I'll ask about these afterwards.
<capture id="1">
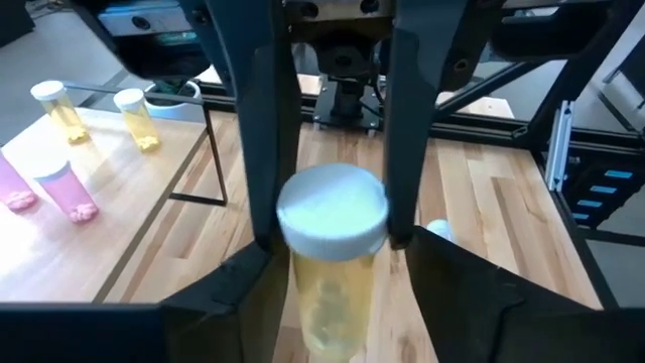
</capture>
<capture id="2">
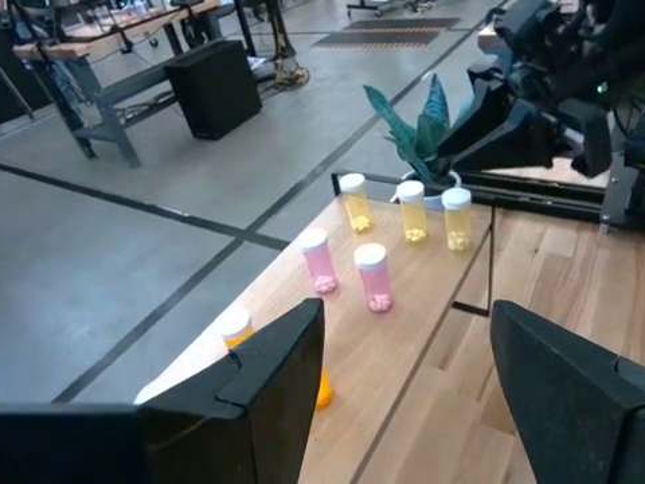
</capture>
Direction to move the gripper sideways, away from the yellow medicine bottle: left.
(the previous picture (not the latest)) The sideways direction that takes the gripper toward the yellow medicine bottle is left.
